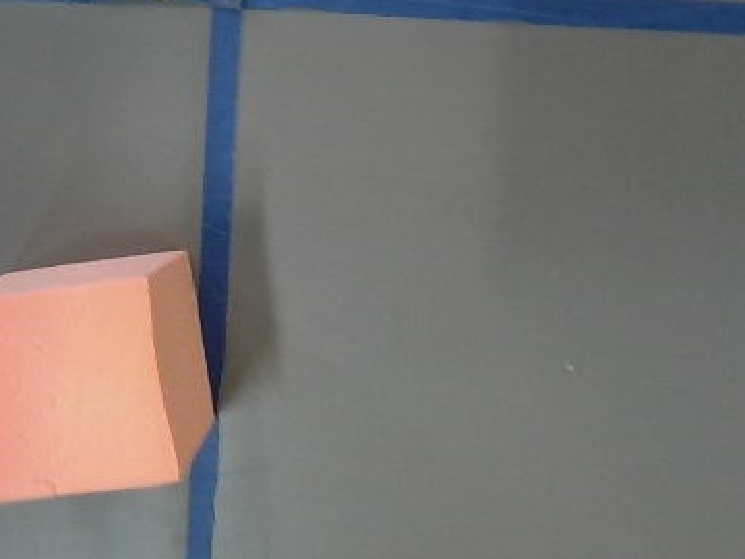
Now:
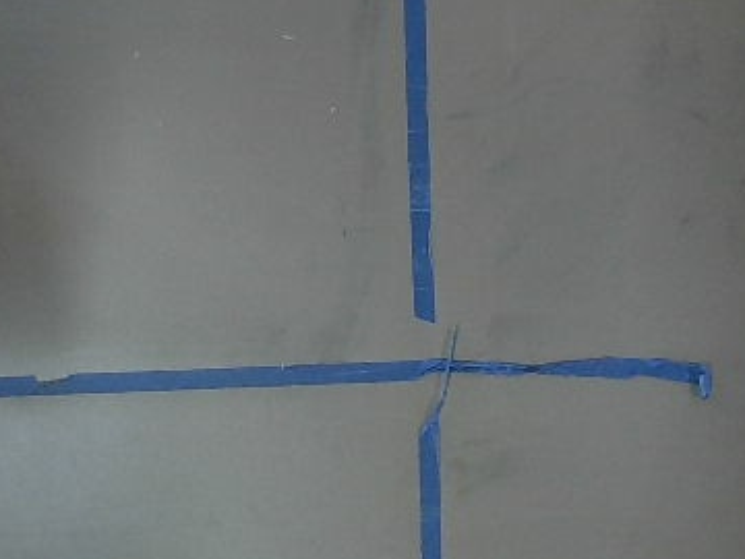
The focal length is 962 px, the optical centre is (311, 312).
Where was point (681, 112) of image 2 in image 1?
out of view
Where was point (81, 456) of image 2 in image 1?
out of view
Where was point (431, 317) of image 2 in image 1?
out of view
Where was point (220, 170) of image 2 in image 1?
[644, 439]
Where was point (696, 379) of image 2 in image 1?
out of view
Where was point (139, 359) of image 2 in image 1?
out of view
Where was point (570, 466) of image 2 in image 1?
out of view
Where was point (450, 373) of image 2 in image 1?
out of view
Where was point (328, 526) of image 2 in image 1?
out of view
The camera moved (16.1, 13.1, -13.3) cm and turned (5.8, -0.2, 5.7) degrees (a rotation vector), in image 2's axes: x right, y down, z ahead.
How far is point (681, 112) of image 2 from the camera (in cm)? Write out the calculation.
In image 1: out of view, so can't triangulate
Depth ≈ 44.4 cm
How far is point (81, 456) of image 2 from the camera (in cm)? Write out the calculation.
In image 1: out of view, so can't triangulate
Depth ≈ 46.9 cm
